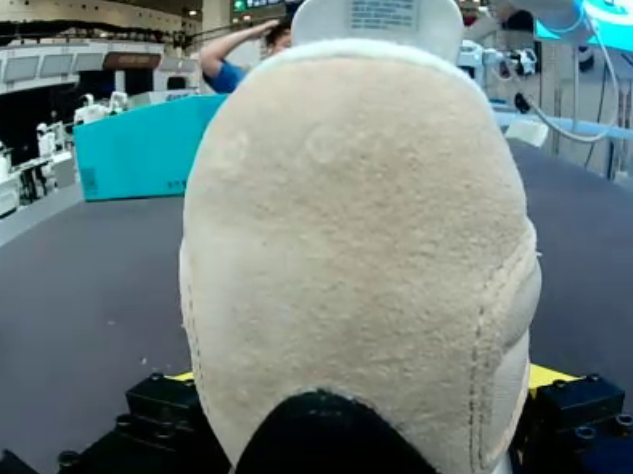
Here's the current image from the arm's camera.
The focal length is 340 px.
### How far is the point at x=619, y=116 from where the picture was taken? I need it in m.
The depth is 2.37 m.

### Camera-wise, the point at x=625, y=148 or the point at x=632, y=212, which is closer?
Pretty sure it's the point at x=632, y=212.

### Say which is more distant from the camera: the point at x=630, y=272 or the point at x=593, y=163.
the point at x=593, y=163

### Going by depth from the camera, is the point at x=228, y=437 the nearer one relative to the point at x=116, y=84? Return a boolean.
True

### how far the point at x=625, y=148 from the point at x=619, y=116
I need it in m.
Looks like 0.93 m.

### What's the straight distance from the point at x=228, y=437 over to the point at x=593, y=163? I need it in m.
Roughly 4.27 m.

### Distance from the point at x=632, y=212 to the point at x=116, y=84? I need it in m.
I get 7.83 m.

